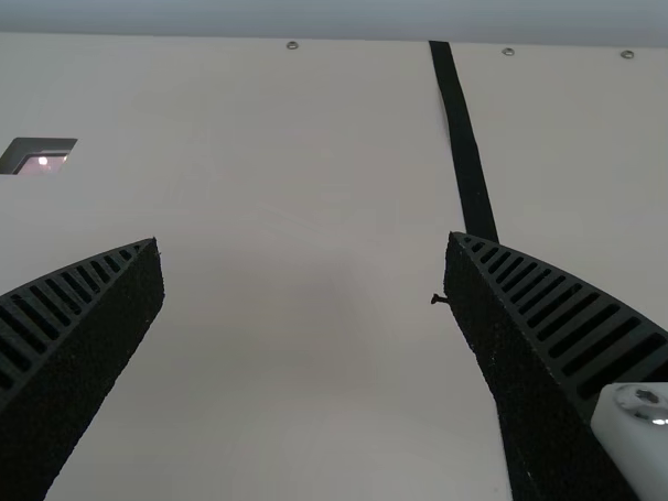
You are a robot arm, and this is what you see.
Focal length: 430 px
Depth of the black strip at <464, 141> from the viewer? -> 42.3 cm
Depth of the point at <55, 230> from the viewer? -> 35.2 cm
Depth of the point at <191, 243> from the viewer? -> 34.5 cm
